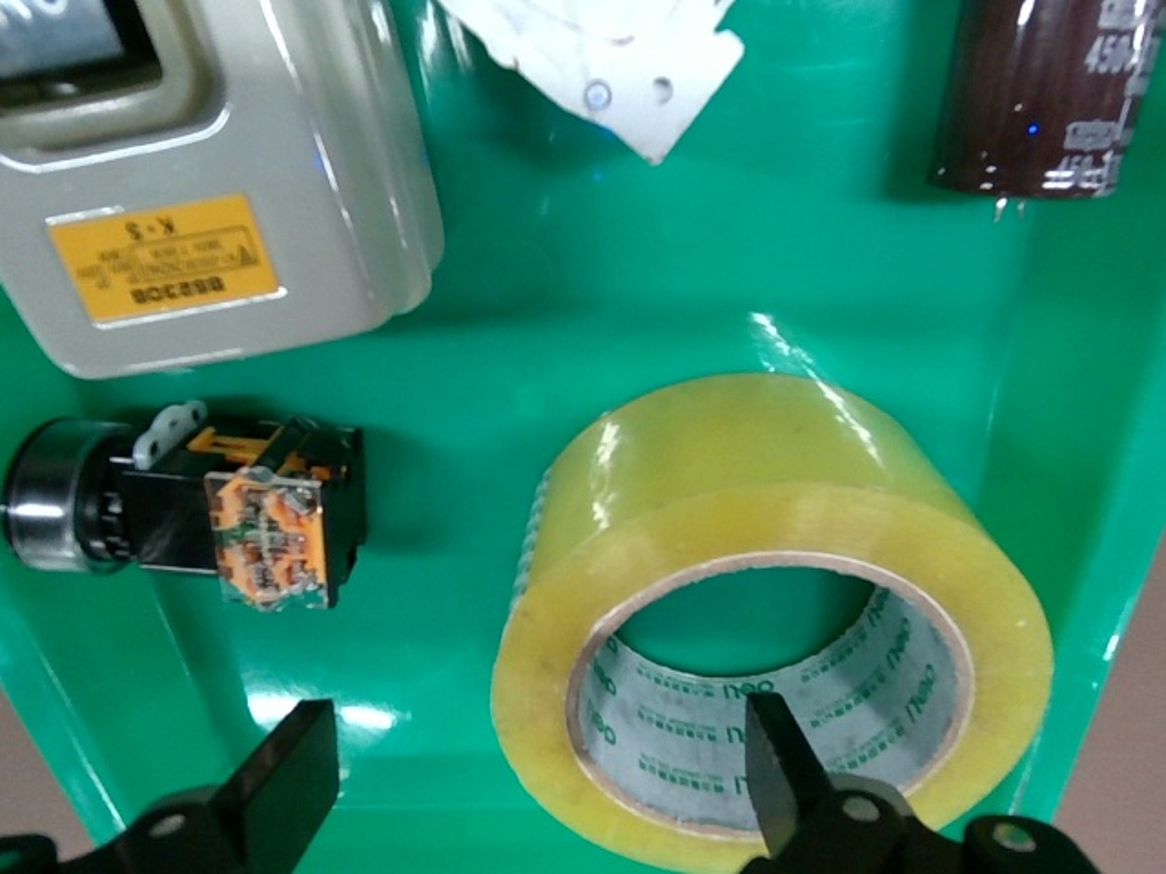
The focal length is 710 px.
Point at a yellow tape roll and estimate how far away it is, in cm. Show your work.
Position in the image: (718, 474)
Opposite edges: (493, 675), (1006, 561)
Apparent size = sqrt((1006 - 493)^2 + (675 - 561)^2) = 526 px
Actual size ≈ 9.7 cm
Depth = focal length * actual size / apparent size = 710 * 9.7 / 526 = 13.1 cm
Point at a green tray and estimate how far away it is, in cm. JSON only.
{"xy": [605, 277], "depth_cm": 15.1}
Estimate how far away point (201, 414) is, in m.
0.16
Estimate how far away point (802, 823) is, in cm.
10.4
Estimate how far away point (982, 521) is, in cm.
17.3
